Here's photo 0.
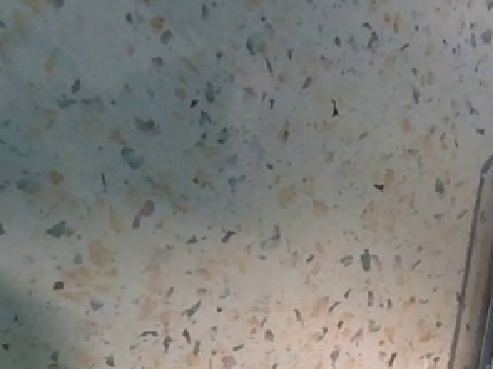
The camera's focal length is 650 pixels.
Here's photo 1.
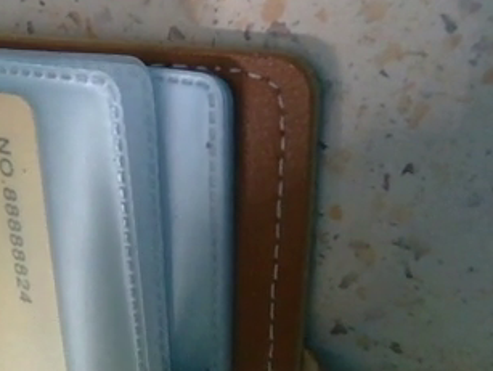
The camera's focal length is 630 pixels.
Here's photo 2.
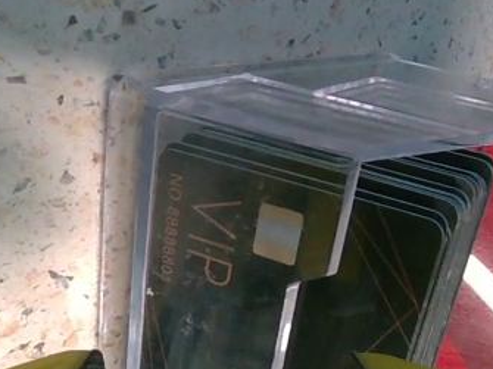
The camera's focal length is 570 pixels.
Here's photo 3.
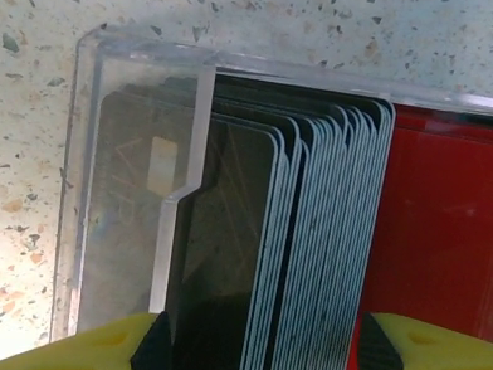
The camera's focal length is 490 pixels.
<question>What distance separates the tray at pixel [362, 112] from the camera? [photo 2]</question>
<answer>11.9 centimetres</answer>
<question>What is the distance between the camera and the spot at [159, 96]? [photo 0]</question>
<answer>10.4 centimetres</answer>
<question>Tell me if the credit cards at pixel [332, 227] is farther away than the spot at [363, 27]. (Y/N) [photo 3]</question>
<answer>N</answer>
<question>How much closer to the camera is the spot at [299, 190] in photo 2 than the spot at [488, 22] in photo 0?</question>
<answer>4.9 centimetres</answer>
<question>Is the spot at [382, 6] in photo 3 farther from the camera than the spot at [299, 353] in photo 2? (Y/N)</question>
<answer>Y</answer>
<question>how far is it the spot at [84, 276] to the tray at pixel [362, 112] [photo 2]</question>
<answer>6.8 centimetres</answer>
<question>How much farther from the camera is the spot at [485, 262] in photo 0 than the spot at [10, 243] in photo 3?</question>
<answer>4.4 centimetres</answer>
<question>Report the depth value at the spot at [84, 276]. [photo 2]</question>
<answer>12.2 centimetres</answer>
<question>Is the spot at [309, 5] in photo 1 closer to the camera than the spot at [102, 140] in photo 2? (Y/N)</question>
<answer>Y</answer>
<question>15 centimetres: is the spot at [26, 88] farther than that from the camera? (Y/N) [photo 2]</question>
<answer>N</answer>
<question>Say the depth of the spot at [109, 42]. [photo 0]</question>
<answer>9.8 centimetres</answer>
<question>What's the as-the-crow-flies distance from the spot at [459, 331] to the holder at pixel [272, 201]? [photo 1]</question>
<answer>2.9 centimetres</answer>
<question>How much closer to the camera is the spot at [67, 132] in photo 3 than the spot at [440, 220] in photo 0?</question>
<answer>3.1 centimetres</answer>
